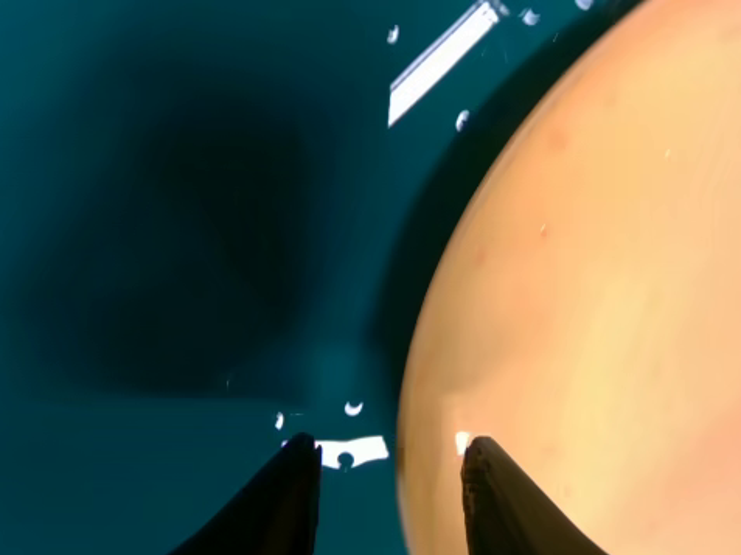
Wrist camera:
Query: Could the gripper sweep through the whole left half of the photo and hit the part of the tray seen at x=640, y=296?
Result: No.
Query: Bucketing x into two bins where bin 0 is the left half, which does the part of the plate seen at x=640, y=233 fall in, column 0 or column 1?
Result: Column 1.
